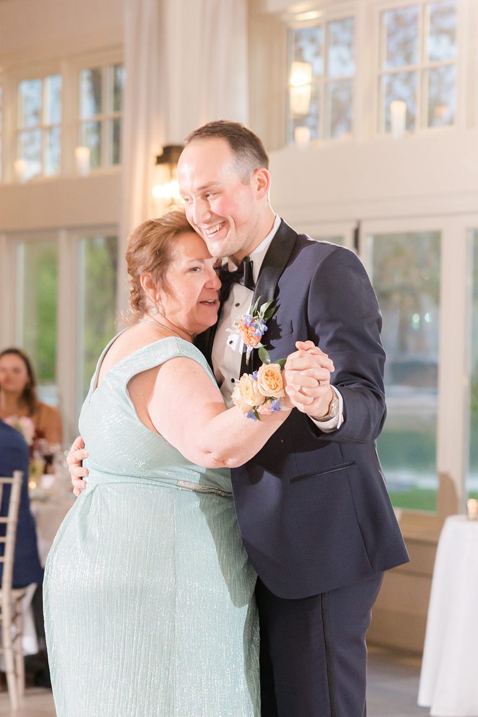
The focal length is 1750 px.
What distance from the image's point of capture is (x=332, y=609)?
3.40 meters

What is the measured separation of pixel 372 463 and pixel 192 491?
14.1 inches

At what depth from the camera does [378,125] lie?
32.1 feet

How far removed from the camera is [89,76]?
12286 millimetres

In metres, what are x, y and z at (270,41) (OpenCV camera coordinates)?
(0.19, -1.87, 10.52)

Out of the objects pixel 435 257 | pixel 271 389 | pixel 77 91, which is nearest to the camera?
pixel 271 389

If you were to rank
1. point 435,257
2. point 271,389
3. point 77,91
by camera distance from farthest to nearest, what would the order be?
1. point 77,91
2. point 435,257
3. point 271,389

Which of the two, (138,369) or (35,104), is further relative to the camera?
(35,104)

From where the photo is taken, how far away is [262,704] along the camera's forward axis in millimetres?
3552

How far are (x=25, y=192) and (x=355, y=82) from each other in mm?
3553

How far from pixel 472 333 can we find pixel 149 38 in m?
3.12

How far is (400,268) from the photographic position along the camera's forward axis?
31.8 ft

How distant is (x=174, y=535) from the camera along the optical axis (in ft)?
11.1

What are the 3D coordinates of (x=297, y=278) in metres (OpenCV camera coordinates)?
(0.11, -0.15, 3.39)

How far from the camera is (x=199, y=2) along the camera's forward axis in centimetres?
1078

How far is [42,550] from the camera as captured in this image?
8247 millimetres

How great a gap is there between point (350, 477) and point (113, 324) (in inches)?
356

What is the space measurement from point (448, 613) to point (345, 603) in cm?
363

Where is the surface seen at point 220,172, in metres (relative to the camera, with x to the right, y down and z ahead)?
(-0.04, -0.35, 3.35)

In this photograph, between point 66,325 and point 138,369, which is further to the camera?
point 66,325

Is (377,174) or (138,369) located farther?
(377,174)

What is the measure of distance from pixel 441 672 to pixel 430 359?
2914 mm

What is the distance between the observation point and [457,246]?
9.18m
